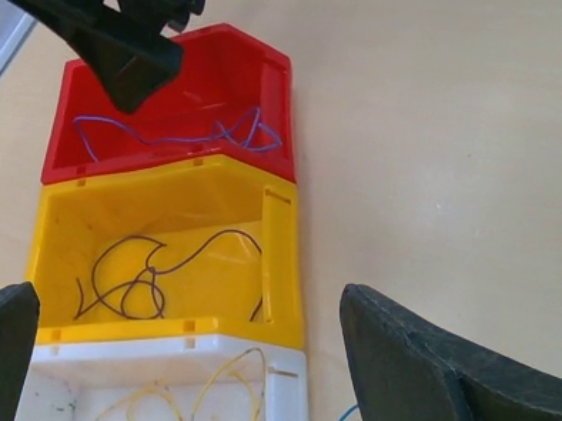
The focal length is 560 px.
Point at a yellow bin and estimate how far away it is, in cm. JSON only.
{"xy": [181, 247], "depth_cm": 43.2}
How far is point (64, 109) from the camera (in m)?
0.436
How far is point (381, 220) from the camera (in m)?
0.393
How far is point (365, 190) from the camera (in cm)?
40.7
